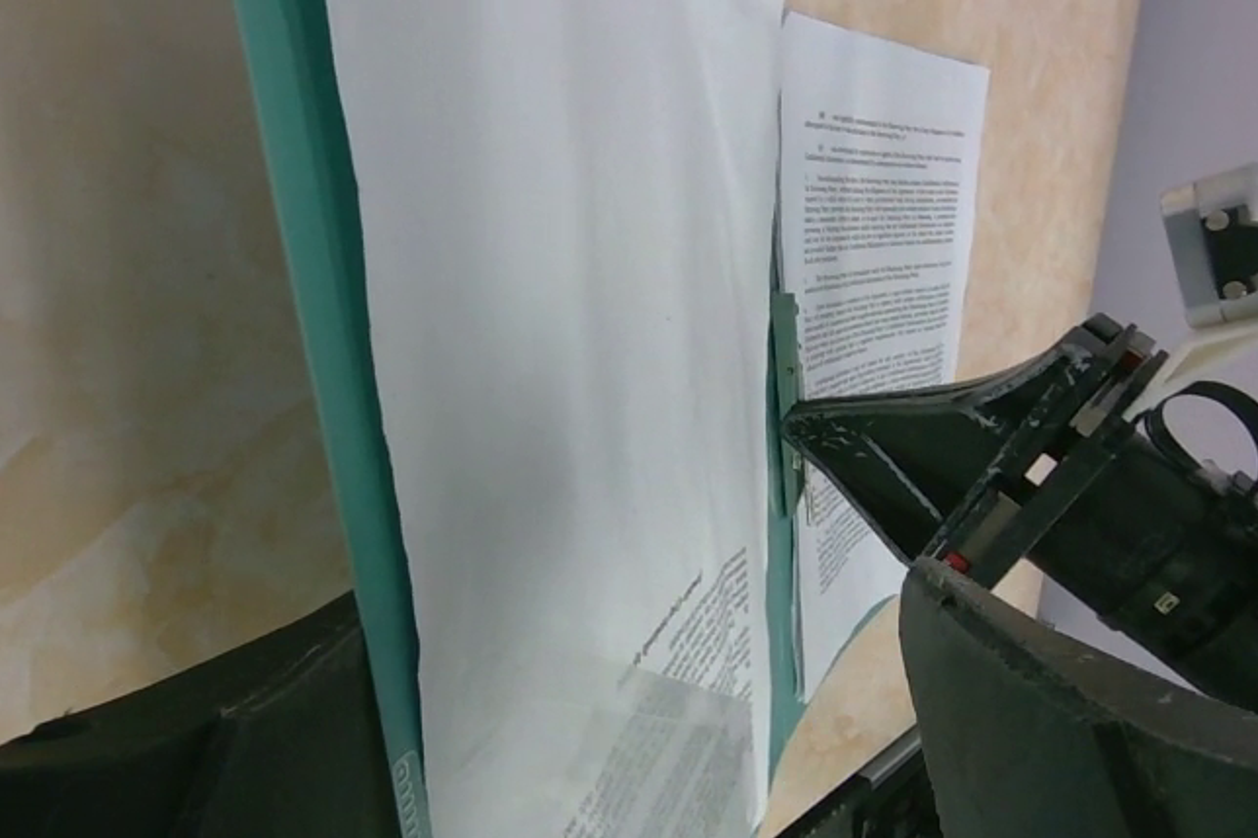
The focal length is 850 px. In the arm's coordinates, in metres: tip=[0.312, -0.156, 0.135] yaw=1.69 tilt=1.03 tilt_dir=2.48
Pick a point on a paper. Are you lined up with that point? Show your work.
Paper: pixel (883, 102)
Spot straight below the gripper: (327, 478)
Gap right in the image ≈ 0.287 m
Gap up in the image ≈ 0.136 m
Image right, in the arm's axes = (cos(yaw), sin(yaw)) = (cos(1.69), sin(1.69)) = (-0.119, 0.993)
Image up, in the arm's axes = (-sin(yaw), cos(yaw)) = (-0.993, -0.119)
Move = gap right · image right + gap up · image up = 0.287 · (-0.119, 0.993) + 0.136 · (-0.993, -0.119) = (-0.169, 0.269) m
Target = tip + move = (0.312, -0.156) + (-0.169, 0.269) = (0.143, 0.113) m
Length of the move = √((-0.169)² + 0.269²) = 0.318 m
Lined up (within 0.02 m)? 0.318 ≥ 0.02, so no
